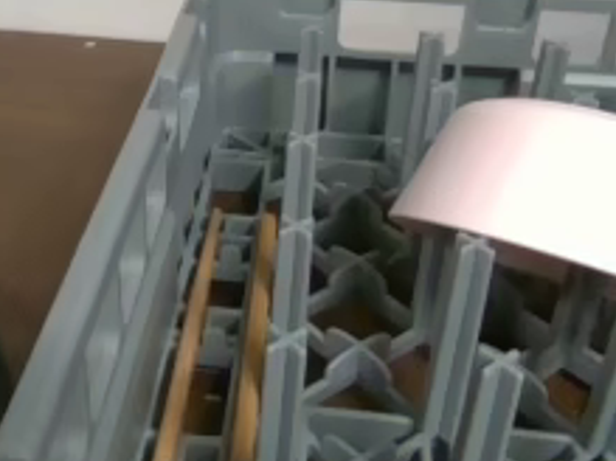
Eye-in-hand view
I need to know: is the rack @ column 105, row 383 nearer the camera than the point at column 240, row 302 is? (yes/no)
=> yes
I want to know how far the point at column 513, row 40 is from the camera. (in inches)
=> Around 18.3 in.
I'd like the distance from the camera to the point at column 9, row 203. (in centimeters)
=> The camera is 44.7 cm from the point at column 9, row 203.
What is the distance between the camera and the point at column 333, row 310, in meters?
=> I'd estimate 0.376 m.
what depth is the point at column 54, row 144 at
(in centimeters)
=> The point at column 54, row 144 sits about 49.9 cm away.
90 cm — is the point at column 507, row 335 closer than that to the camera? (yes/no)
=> yes
